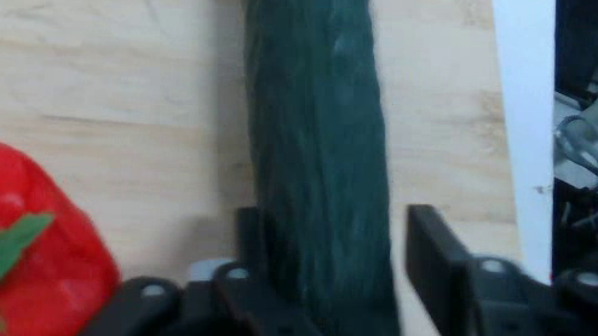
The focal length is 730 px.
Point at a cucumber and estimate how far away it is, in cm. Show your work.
Pixel: (315, 91)
Edges: (248, 121), (381, 110)
Apparent size = sqrt((381 - 248)^2 + (121 - 110)^2) = 133 px
True size: about 3.3 cm
Depth = focal length * true size / apparent size = 730 * 3.3 / 133 = 18.1 cm
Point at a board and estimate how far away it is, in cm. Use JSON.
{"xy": [13, 18], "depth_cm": 23.0}
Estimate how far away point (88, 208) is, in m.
0.213
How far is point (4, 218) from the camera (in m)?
0.144
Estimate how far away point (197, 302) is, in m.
0.145
